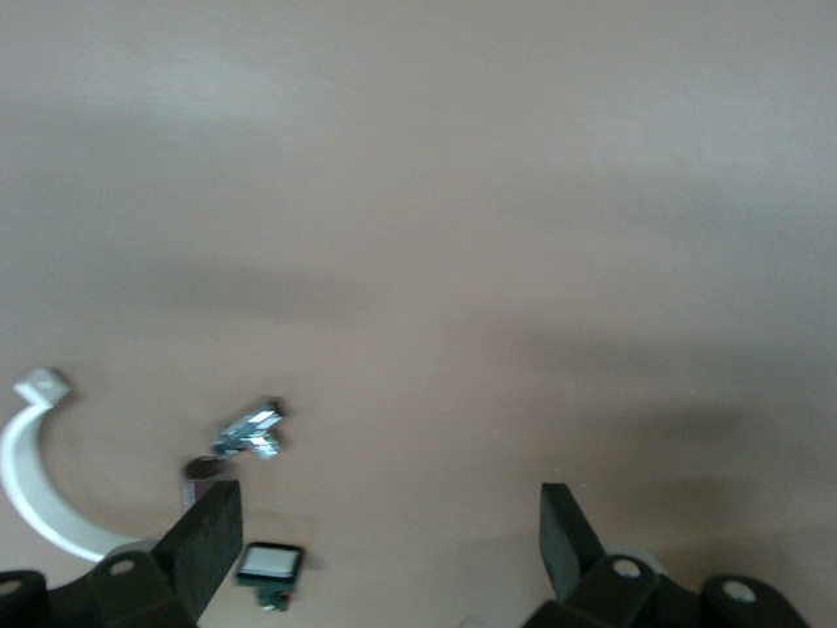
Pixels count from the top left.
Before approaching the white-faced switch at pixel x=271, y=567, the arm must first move five inches to the left and six inches down.
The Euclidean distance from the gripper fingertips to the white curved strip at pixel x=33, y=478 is sixteen inches.
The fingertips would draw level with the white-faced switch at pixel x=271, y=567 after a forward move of nine inches.
